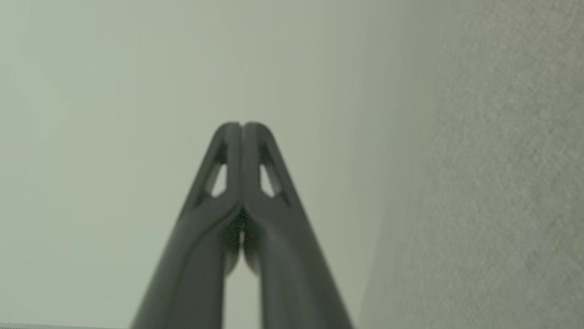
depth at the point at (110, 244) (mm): 1059
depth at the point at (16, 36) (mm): 700
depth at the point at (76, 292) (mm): 1186
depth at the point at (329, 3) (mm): 680
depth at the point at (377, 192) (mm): 946
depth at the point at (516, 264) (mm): 262
